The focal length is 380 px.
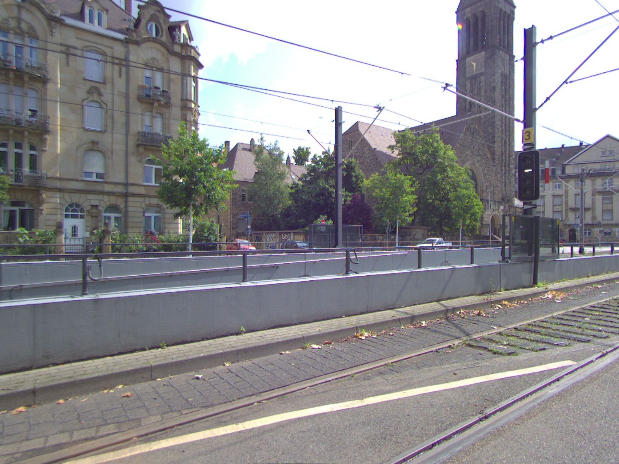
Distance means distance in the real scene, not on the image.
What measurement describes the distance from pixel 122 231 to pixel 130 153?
19.2 feet

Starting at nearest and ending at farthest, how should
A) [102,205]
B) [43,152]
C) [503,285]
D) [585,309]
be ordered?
[585,309] → [503,285] → [43,152] → [102,205]

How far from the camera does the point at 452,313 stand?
7.15 metres

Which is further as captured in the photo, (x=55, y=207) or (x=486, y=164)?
(x=486, y=164)

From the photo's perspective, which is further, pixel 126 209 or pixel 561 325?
pixel 126 209

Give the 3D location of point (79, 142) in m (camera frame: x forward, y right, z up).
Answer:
(27.13, -16.67, 6.27)

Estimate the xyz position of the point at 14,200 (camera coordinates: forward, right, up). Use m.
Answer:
(29.07, -23.08, 2.37)

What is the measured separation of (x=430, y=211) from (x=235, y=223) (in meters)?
26.9

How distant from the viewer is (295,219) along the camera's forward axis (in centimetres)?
5482

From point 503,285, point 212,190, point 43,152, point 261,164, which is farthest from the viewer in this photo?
point 261,164

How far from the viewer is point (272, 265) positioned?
14922mm

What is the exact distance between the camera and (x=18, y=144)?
24.8m

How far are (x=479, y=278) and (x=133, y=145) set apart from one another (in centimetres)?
2787

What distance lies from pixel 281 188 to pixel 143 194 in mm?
23115

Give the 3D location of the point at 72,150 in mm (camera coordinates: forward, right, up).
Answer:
(26826, -16991, 5578)

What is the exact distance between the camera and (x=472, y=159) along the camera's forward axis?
201ft

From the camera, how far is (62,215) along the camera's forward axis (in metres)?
26.5

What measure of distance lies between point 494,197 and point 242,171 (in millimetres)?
38039

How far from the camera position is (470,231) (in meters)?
57.4

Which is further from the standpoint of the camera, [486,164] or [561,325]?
[486,164]

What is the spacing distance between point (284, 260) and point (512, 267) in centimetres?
810

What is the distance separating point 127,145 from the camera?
95.1ft

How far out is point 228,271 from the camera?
13649 millimetres
